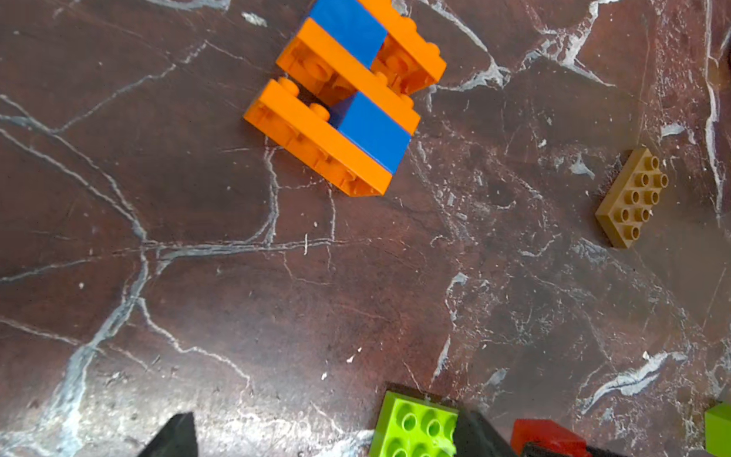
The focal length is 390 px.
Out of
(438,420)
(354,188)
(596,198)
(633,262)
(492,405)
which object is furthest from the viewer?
(633,262)

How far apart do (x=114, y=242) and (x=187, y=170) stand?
1.54 inches

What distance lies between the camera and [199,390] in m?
0.165

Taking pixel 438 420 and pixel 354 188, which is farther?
pixel 438 420

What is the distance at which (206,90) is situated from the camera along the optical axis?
160 millimetres

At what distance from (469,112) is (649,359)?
0.238 m

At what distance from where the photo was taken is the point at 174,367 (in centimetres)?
16.0

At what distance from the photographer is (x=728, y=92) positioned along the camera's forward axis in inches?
14.85

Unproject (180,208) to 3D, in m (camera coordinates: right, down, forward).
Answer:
(-0.078, -0.008, 0.158)

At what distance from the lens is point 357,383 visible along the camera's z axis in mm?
204

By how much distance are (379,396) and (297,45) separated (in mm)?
165

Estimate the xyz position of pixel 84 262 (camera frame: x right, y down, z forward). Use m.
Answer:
(-0.109, 0.012, 0.141)

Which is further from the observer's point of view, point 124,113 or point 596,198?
point 596,198

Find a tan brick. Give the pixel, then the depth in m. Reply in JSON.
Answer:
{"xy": [632, 198], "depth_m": 0.290}

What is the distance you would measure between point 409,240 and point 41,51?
0.179m

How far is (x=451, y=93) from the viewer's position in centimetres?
22.6

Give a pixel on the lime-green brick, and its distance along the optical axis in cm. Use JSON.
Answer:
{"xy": [418, 440], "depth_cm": 21.1}

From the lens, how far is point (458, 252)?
23.3cm

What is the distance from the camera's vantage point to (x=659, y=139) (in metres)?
0.328
